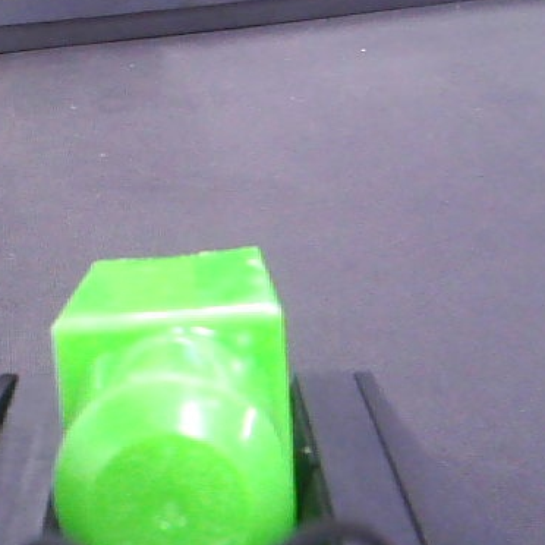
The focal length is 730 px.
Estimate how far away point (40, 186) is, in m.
0.760
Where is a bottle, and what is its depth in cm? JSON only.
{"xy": [176, 475], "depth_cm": 8.6}
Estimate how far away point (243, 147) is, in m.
0.808
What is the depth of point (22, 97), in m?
0.907
